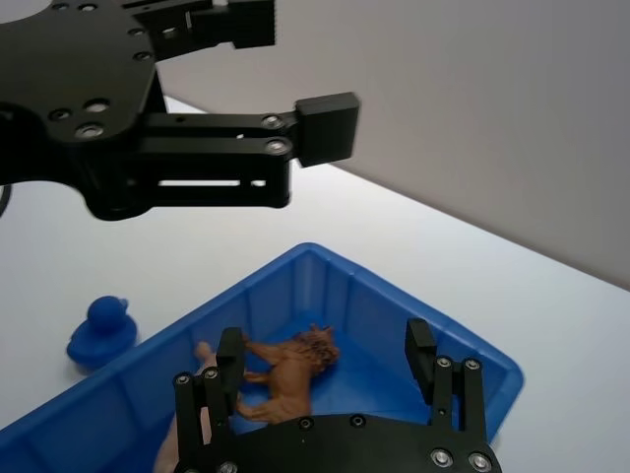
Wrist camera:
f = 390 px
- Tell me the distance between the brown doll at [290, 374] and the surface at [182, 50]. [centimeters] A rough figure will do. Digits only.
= 20
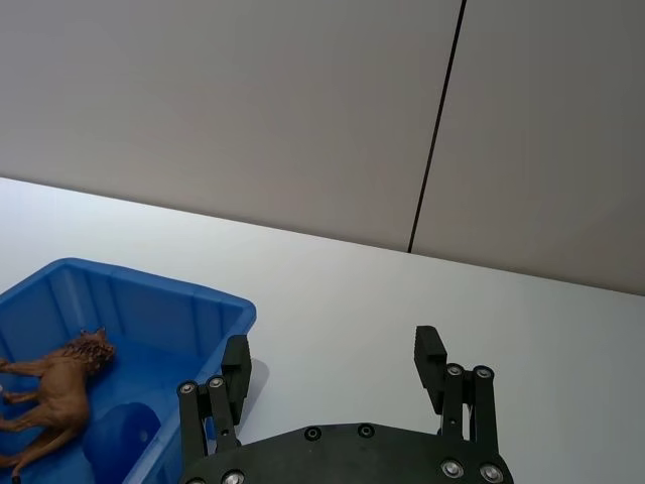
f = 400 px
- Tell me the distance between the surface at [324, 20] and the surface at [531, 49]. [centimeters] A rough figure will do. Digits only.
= 21
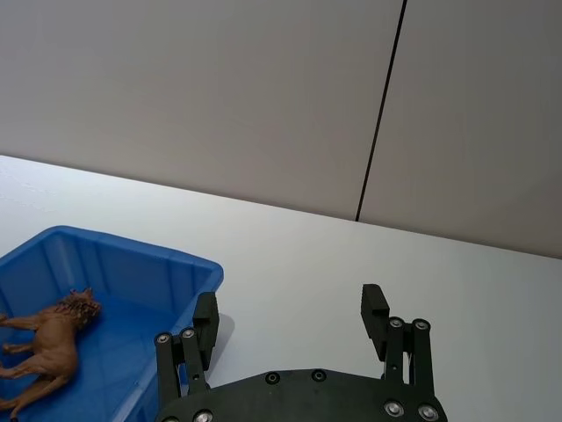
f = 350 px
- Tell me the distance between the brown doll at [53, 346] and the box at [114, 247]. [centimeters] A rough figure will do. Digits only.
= 9
